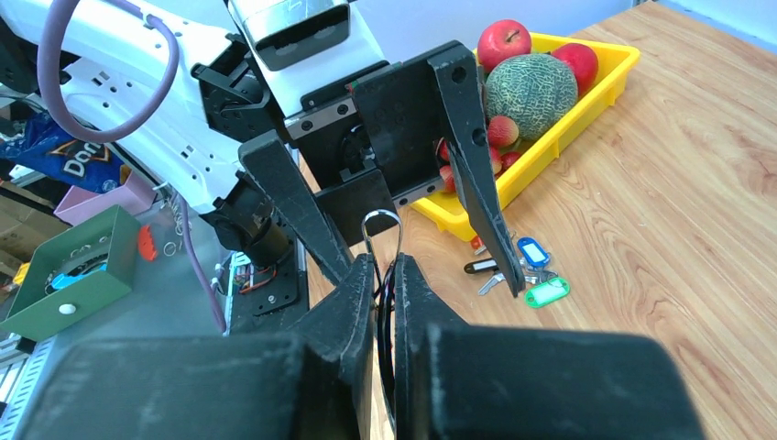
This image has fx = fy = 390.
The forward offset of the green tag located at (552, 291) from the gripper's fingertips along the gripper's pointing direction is 127 mm.
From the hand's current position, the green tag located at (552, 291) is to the right.
